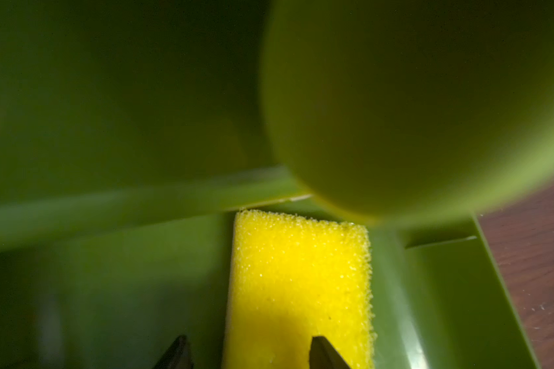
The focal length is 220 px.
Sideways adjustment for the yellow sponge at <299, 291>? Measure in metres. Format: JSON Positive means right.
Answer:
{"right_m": 0.023}
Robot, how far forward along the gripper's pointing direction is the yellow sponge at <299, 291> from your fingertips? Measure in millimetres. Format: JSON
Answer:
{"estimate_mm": 11}
